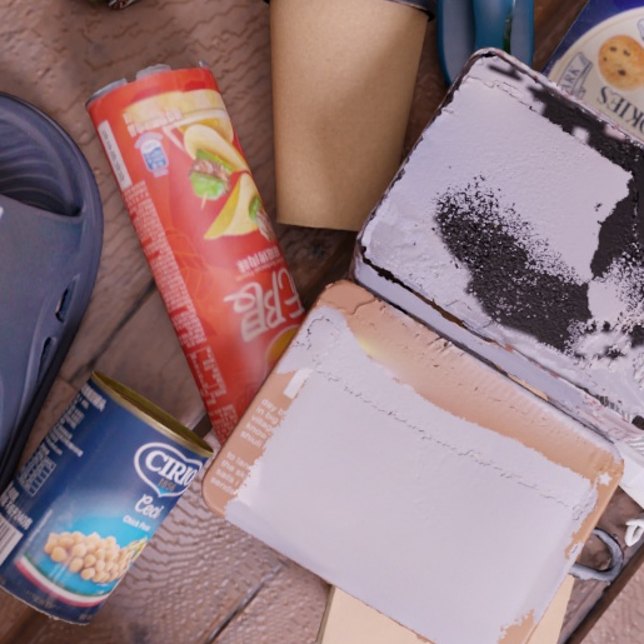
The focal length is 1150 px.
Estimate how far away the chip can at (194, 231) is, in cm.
60.8
